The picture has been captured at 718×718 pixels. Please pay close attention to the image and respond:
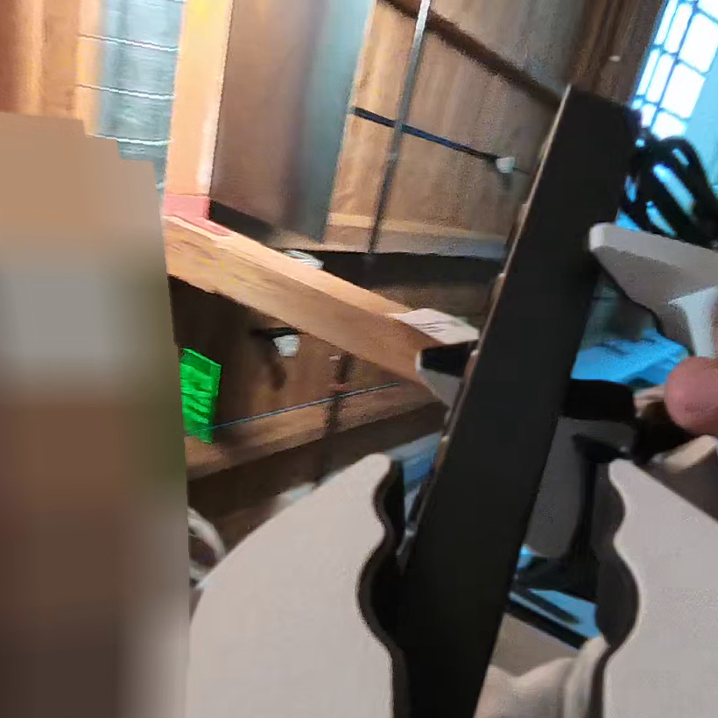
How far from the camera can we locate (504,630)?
3718 mm

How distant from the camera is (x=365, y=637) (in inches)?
3.26

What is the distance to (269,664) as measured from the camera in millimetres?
80

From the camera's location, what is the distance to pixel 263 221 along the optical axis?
3.076 m

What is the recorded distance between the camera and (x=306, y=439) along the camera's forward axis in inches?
179.32

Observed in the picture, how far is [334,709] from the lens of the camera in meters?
0.072

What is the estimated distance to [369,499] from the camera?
11.3 centimetres

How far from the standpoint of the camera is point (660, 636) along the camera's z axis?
0.077m
